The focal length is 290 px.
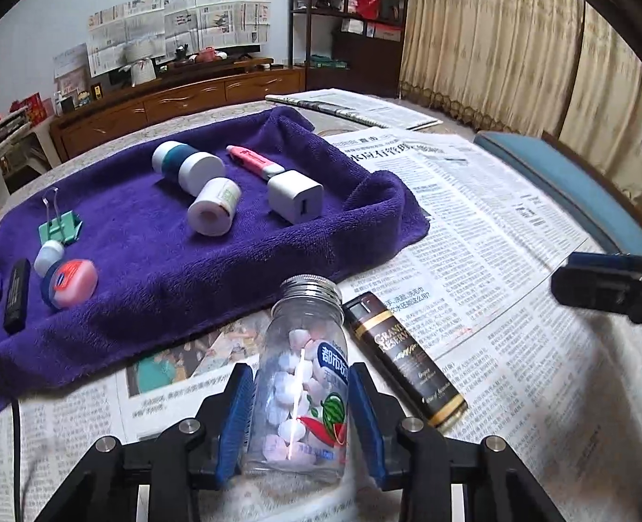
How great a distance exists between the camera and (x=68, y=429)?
0.083m

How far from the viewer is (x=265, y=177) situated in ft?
0.762

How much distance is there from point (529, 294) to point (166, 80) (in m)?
2.082

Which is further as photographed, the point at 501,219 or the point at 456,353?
the point at 501,219

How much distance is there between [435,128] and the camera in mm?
432

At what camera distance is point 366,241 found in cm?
16.1

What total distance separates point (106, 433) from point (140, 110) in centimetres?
204.7

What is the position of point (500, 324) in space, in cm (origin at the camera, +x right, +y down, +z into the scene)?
(11.4, 3.6, 15.3)

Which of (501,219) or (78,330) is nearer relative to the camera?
(78,330)

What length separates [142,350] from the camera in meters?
0.117

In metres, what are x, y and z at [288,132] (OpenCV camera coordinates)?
(-0.030, -0.127, 0.262)

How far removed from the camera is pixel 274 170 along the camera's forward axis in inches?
8.98

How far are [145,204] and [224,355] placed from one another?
0.532ft

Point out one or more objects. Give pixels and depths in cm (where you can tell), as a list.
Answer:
- wooden cabinet [173,103]: 154.6 cm
- purple towel [154,272]
- clear candy jar [304,380]
- dark brown tube [403,357]: 12.4 cm
- white charger [295,197]: 17.6 cm

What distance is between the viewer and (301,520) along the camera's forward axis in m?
0.077

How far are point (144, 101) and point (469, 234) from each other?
6.660 ft

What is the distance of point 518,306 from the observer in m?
0.164
